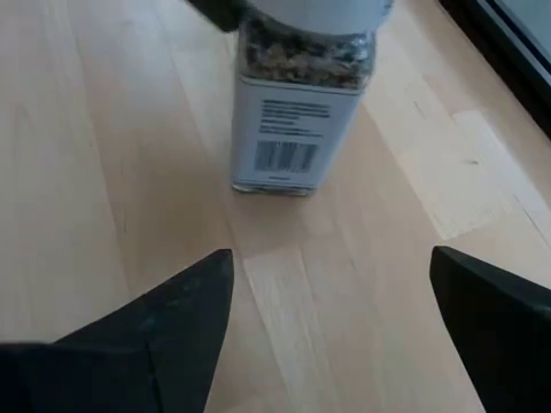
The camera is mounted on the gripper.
please estimate depth for the spot at column 29, row 79 ~19.9 cm
What's farther from the viewpoint: the spot at column 421, row 275 or the spot at column 512, row 124? The spot at column 512, row 124
How far is the spot at column 30, row 127 located from the spot at column 444, row 223? ~20.8 cm
How far is the spot at column 30, row 127 from me, looking through this camera? ~18.6 cm
From this vantage point, how far off is the spot at column 536, row 216? ~18.8 cm
